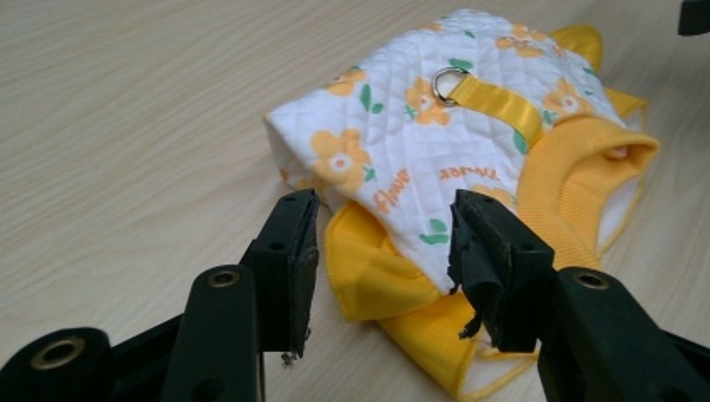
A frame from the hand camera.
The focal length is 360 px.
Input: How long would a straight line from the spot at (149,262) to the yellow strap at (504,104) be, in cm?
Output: Close to 18.4 cm.
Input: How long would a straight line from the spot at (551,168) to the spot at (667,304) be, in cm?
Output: Close to 8.2 cm.
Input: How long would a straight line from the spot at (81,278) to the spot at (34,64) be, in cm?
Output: Close to 17.0 cm.
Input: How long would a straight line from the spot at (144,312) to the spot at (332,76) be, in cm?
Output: Close to 17.9 cm.
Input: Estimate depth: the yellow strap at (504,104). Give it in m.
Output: It's 0.181 m away.
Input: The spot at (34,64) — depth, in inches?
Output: Somewhere near 9.2 in.
